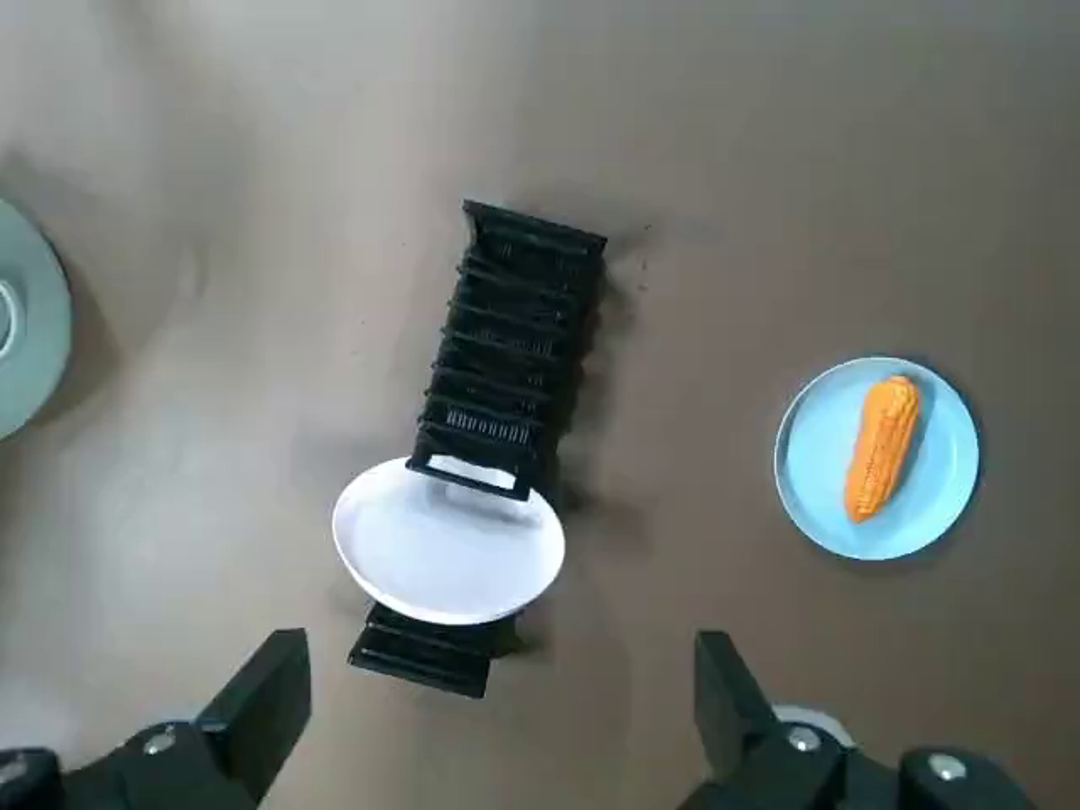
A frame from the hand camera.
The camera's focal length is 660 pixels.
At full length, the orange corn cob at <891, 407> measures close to 127mm.
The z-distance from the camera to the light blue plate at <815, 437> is 601mm.
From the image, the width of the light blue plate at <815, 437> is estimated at 180mm.
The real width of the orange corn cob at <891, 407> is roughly 40mm.
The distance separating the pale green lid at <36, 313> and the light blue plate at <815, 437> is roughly 695mm.
